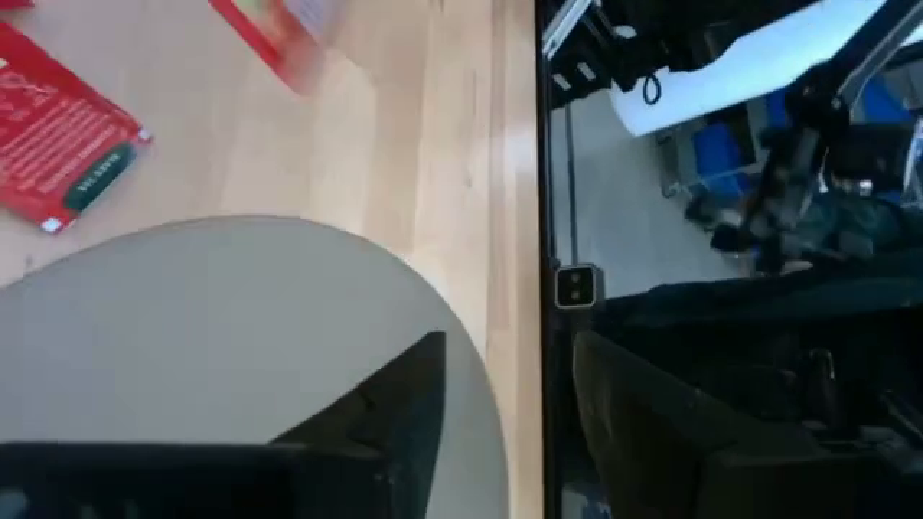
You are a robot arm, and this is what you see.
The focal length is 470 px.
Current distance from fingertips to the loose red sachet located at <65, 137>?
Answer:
I estimate 21.4 centimeters.
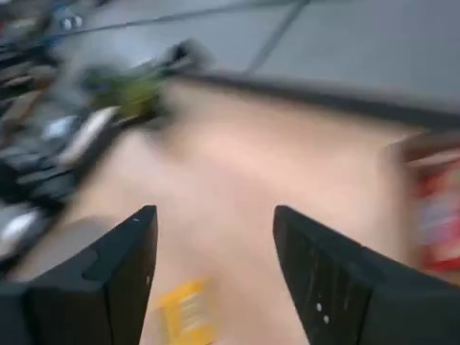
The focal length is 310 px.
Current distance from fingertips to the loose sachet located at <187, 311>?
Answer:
I estimate 23.2 centimeters.
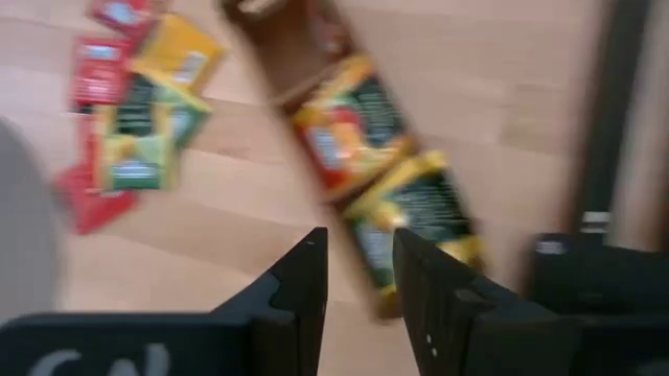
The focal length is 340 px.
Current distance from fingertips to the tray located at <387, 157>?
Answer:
I estimate 11.3 centimeters.
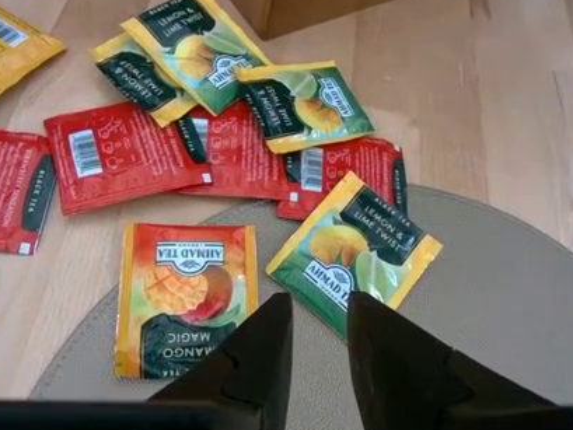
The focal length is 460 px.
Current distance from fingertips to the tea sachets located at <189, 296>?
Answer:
I estimate 11.9 centimeters.
